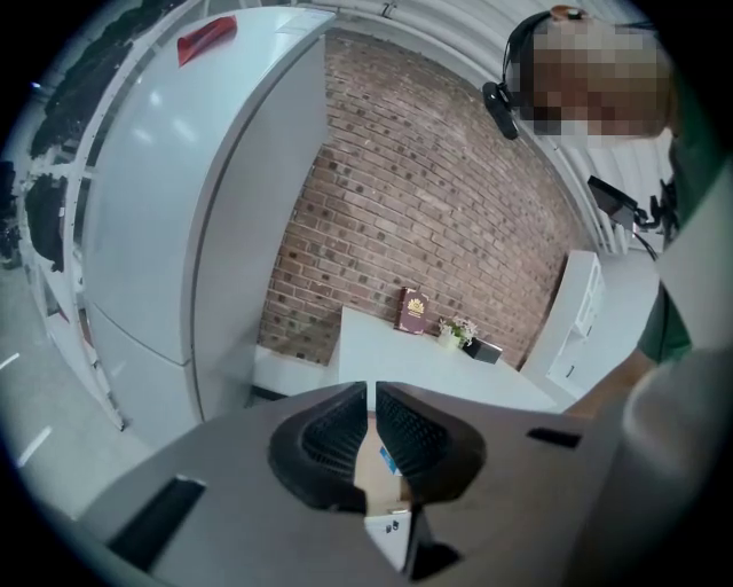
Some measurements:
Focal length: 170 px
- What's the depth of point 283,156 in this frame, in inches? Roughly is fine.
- I'd say 15 in.
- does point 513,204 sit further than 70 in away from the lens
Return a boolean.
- False
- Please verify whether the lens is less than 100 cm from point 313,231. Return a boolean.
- True
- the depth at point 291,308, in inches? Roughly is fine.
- About 34 in.
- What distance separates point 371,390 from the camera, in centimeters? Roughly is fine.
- That's 37 cm.
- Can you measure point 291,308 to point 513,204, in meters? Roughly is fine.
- Roughly 1.57 m.
